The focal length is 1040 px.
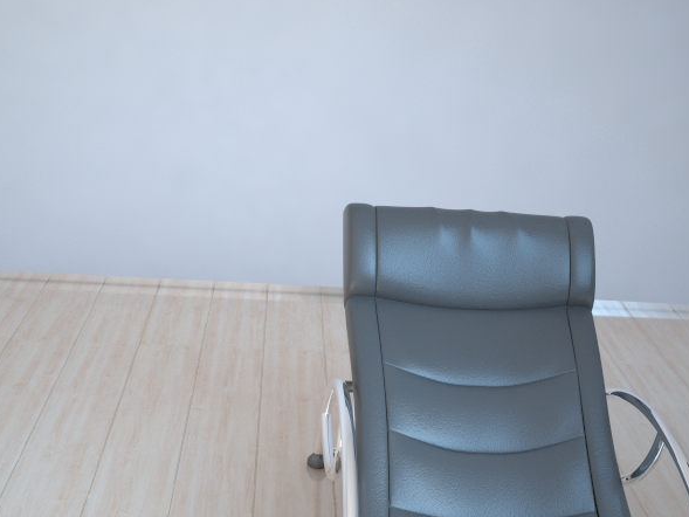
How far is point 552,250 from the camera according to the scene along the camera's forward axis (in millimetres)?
2986

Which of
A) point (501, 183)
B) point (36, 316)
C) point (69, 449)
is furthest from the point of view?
point (501, 183)

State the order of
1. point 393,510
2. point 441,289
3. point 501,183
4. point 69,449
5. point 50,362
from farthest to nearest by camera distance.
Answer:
point 501,183
point 50,362
point 69,449
point 441,289
point 393,510

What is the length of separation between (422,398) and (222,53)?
232cm

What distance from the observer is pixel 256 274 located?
488 centimetres

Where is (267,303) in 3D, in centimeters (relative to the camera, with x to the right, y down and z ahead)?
(-35, 20, 478)

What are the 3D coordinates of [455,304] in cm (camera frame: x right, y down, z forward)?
(32, 13, 296)

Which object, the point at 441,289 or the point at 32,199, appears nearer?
the point at 441,289

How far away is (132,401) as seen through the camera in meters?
3.81

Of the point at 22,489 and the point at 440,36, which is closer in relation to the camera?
the point at 22,489

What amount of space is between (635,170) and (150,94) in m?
2.25

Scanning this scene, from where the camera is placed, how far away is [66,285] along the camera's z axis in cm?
480

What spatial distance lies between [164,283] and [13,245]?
0.69m

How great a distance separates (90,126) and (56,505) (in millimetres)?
1976

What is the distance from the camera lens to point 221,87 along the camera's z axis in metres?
4.58

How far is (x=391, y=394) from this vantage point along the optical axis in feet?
8.90

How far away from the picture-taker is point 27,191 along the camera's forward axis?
4.70 metres

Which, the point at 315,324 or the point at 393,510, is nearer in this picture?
the point at 393,510

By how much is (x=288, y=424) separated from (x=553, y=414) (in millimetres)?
1259

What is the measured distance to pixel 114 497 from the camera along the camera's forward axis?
10.6 feet

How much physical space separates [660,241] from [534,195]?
68 cm

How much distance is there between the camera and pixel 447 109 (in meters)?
4.66

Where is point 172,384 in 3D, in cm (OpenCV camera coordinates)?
(-64, 47, 396)
